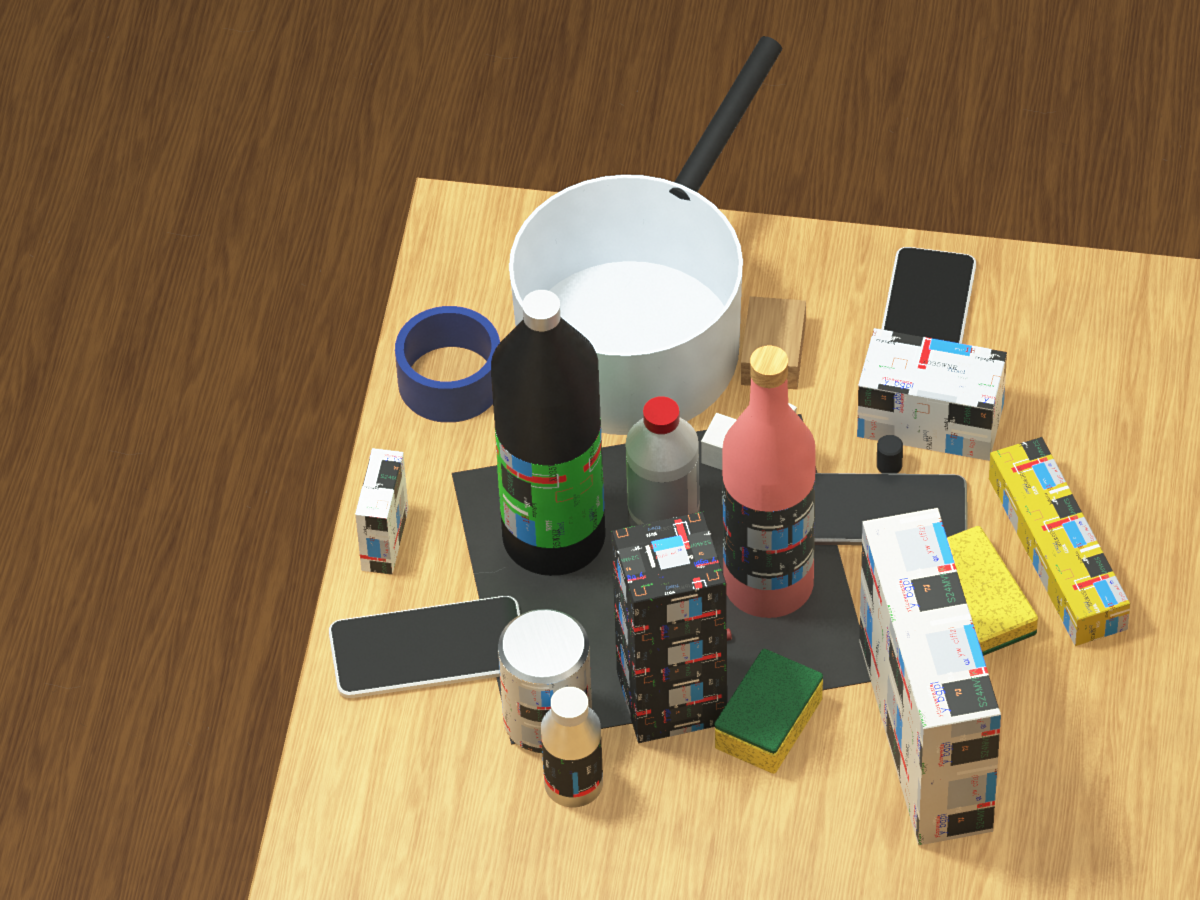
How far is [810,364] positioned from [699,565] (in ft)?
1.396

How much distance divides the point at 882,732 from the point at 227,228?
1555 millimetres

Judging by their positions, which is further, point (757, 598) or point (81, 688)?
point (81, 688)

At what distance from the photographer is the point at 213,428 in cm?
533.1

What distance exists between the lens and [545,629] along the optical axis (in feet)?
13.438

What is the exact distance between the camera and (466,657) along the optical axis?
165.56 inches

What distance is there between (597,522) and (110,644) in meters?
1.059

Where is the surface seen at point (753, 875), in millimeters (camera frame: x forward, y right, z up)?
(4080, 124, -344)

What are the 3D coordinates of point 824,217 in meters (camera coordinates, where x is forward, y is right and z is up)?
(5.485, 0.244, 0.253)

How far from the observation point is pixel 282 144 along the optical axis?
5568mm

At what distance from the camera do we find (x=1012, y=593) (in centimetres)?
421.2

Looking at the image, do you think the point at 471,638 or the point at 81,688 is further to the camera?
the point at 81,688

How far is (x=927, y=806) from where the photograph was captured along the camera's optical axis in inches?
159.31

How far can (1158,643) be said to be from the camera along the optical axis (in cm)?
420.8

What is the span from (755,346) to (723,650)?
0.384 m

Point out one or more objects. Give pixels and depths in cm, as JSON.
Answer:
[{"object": "cylinder", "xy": [889, 454], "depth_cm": 429.6}, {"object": "bottle", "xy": [768, 497], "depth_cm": 409.7}]

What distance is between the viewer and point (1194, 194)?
549.1 centimetres
